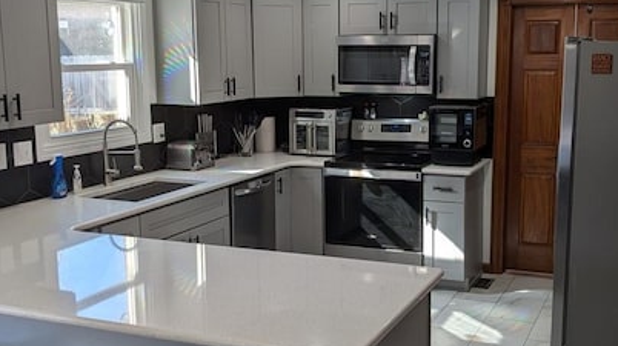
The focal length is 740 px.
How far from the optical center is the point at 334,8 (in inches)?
210

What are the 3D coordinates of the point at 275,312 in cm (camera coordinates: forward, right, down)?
(216, -10, 41)

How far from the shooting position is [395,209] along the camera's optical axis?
5048 millimetres

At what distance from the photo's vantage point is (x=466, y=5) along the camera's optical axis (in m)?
4.94

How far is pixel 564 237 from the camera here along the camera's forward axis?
369cm

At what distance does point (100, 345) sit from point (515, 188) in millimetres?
3607

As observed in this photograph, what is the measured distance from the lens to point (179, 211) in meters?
3.97

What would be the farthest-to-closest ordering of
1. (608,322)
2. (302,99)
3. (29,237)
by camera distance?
(302,99)
(608,322)
(29,237)

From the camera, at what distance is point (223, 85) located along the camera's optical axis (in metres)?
5.05

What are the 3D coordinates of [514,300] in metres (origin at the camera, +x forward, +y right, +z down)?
(4.86, 1.35, 0.84)

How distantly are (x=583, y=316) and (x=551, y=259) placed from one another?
5.46 ft

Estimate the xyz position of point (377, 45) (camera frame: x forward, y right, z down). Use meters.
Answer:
(5.15, 0.48, -0.89)

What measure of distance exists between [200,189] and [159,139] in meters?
0.81

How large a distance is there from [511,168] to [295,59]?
1757mm

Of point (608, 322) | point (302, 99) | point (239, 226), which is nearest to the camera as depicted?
point (608, 322)

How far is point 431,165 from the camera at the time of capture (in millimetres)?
5044

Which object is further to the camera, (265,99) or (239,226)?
(265,99)

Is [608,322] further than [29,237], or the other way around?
[608,322]

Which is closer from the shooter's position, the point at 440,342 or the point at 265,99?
the point at 440,342

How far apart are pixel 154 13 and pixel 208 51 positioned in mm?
416

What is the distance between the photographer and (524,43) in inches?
203

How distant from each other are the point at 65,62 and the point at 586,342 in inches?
123

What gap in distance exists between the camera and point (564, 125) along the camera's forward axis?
3.60 meters
